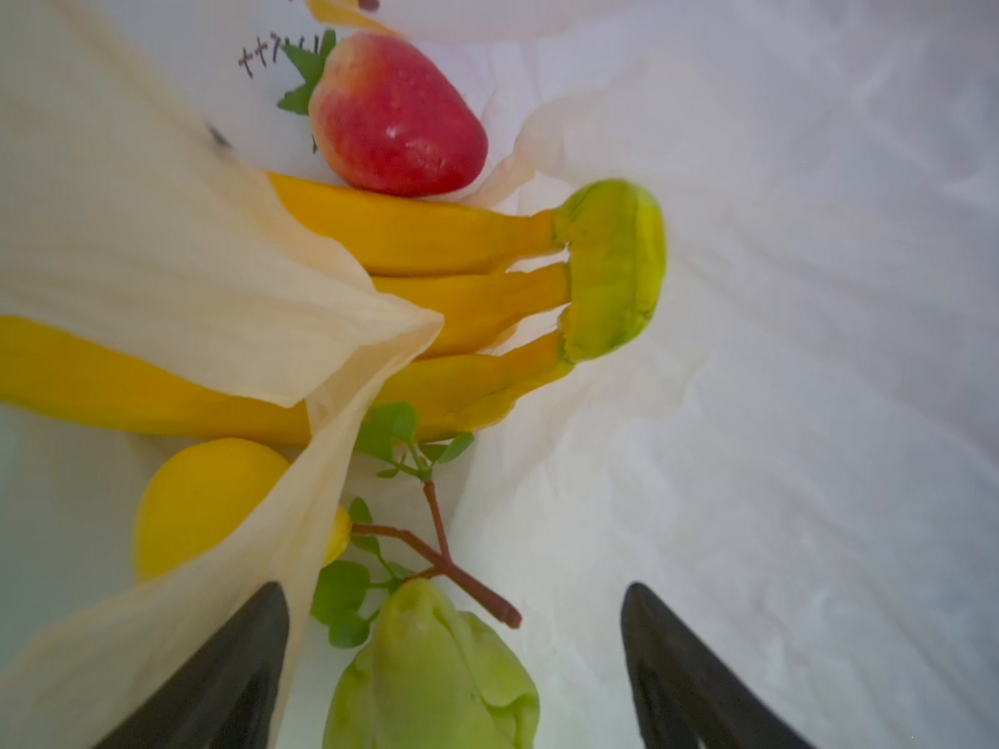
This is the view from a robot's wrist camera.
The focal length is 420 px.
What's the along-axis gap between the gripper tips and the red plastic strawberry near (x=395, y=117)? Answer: Close to 13.0 cm.
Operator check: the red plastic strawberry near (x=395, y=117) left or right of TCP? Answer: Left for the red plastic strawberry near (x=395, y=117).
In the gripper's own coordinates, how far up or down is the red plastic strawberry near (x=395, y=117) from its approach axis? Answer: Go 9.6 cm up.
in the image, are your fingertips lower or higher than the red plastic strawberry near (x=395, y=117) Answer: In the image, the fingertips appear lower than the red plastic strawberry near (x=395, y=117).
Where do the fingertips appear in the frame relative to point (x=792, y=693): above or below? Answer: The fingertips appear above point (x=792, y=693) in the frame.
